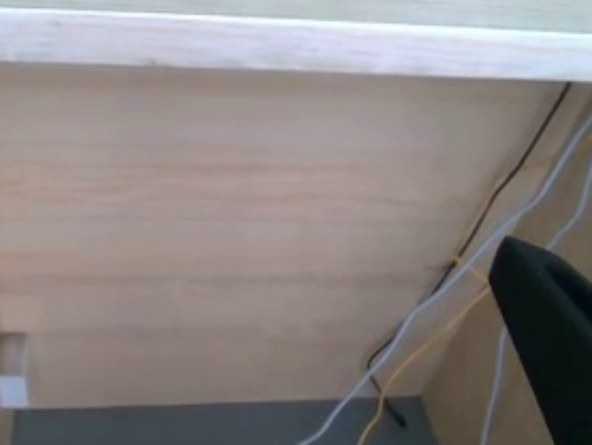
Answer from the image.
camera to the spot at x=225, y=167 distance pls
90.7 cm

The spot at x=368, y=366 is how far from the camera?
128.0 cm

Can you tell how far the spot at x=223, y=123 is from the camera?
86.1 cm

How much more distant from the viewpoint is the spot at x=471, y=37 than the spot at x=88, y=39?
3.4 cm

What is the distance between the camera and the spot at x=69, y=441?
112.5 cm

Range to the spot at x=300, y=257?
105.5 cm

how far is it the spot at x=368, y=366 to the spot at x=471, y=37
108.1 cm

